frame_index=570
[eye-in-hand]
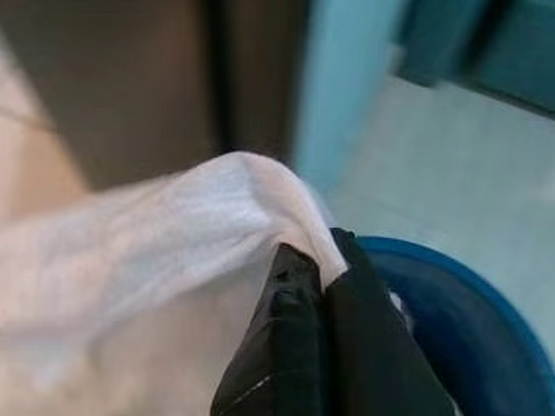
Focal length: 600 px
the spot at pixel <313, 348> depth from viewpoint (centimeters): 7.2
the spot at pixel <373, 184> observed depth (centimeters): 87.5
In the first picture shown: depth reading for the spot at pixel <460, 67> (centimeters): 90.0
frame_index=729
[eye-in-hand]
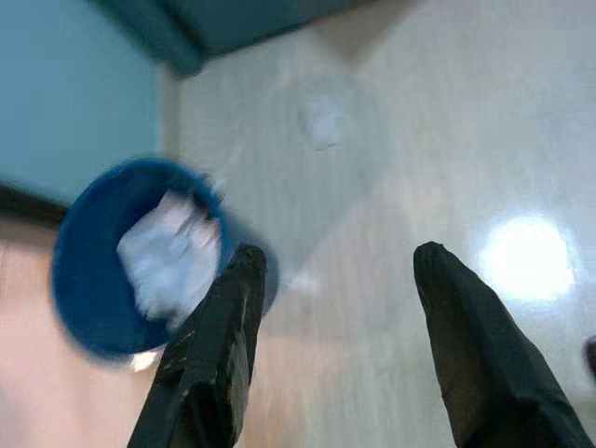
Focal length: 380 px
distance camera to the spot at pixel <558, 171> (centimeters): 68.3
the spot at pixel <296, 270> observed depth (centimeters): 83.2
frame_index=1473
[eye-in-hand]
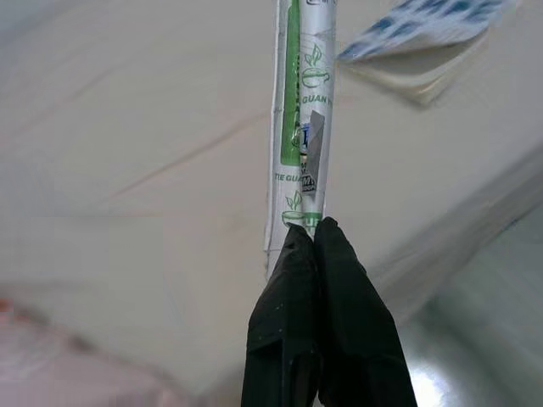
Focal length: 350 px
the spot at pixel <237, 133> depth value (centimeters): 45.1
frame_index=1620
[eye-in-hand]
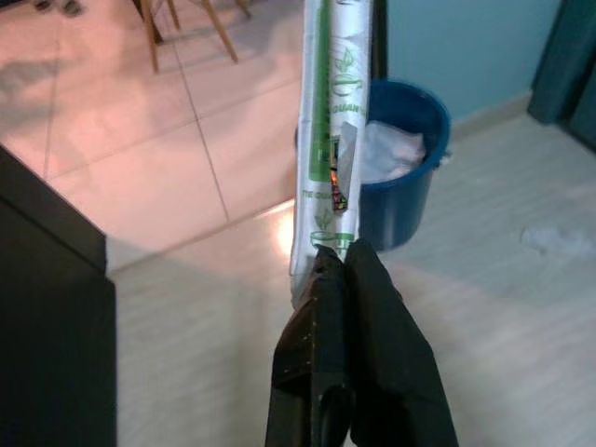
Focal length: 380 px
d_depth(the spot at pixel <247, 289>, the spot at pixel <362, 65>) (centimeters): 75.1
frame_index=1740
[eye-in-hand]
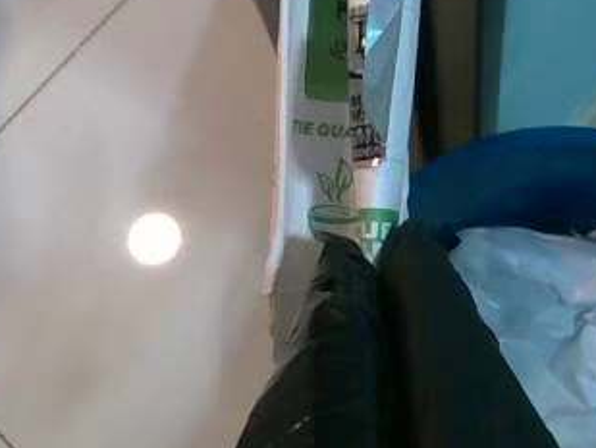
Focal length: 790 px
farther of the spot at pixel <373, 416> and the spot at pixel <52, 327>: spot at pixel <52, 327>
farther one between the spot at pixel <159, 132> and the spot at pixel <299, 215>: spot at pixel <159, 132>
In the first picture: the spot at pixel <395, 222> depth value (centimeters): 85.2
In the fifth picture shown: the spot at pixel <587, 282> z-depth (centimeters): 55.8
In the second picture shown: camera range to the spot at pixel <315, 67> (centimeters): 91.9
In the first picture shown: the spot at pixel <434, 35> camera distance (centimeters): 83.4
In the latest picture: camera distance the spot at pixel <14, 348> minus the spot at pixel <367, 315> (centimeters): 75.3
